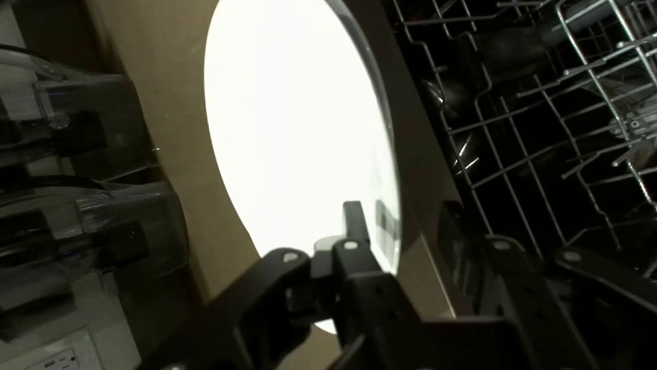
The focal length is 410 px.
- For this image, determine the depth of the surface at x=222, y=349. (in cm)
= 8.5
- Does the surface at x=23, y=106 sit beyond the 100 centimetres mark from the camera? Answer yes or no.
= No
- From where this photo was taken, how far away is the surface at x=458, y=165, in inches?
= 15.8
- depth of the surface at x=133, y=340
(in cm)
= 69.8
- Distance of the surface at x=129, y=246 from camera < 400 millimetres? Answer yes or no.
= No
